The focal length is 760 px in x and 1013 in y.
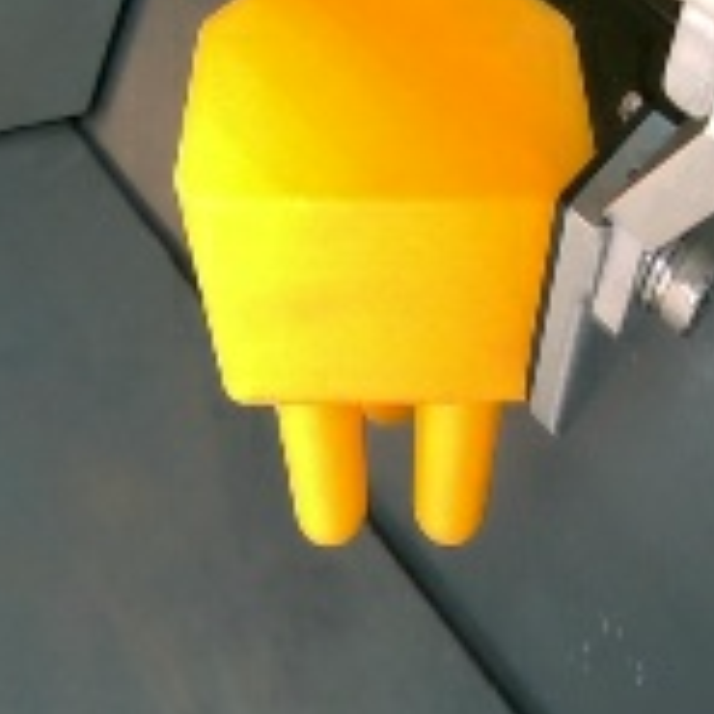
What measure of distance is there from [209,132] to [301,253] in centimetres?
2.0

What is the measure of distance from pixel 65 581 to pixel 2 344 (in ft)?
0.369

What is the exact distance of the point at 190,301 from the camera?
1.413 feet

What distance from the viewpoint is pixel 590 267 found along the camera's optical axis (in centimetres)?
10.6

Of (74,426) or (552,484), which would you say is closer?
(552,484)

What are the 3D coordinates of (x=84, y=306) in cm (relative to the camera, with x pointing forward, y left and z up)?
(43.1, 15.3, 2.1)

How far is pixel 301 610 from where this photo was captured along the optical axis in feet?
1.209

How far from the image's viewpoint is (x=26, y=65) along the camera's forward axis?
17.73 inches

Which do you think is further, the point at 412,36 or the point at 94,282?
the point at 94,282

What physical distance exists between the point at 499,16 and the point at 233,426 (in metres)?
0.295

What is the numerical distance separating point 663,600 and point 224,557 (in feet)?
0.683

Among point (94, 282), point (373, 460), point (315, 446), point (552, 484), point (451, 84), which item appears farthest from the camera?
point (94, 282)

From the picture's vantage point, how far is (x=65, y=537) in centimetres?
38.5

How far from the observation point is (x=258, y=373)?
13.9 cm

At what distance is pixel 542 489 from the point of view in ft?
1.123

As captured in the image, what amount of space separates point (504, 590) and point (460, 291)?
258mm

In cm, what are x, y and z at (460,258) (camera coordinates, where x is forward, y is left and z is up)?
(11.9, -1.6, 1.2)

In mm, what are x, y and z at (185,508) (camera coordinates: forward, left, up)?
(388, 87, -58)

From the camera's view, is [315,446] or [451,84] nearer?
[451,84]

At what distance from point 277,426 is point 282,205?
291 mm

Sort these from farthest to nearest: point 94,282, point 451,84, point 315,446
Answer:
point 94,282
point 315,446
point 451,84

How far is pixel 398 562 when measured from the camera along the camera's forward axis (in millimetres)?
378

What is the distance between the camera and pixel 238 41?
13.0cm
